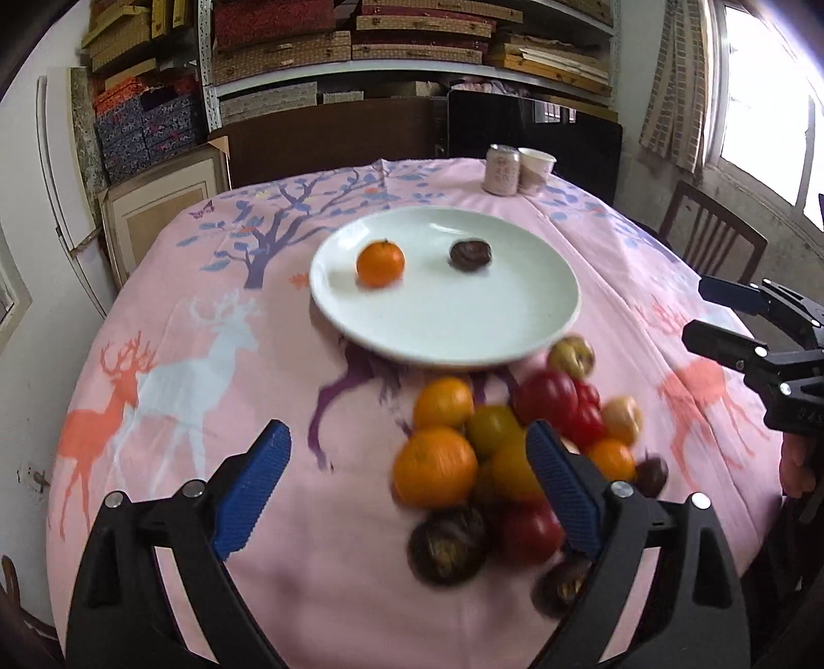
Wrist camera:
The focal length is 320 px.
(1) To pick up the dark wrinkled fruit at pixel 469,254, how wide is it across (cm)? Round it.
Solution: 4
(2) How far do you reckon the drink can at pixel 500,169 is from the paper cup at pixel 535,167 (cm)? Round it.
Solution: 7
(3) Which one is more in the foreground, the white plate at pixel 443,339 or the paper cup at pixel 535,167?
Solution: white plate
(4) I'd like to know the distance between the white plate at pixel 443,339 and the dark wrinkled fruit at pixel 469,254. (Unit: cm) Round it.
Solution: 11
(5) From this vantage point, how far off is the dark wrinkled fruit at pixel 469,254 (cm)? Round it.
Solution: 31
